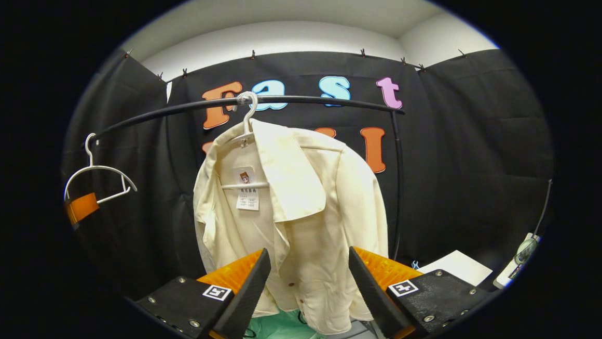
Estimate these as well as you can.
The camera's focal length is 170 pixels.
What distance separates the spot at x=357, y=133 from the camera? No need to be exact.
38 inches
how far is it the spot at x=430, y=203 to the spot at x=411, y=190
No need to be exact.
11 inches
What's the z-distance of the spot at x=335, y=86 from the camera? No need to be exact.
37 inches
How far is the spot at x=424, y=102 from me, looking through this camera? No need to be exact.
38 inches
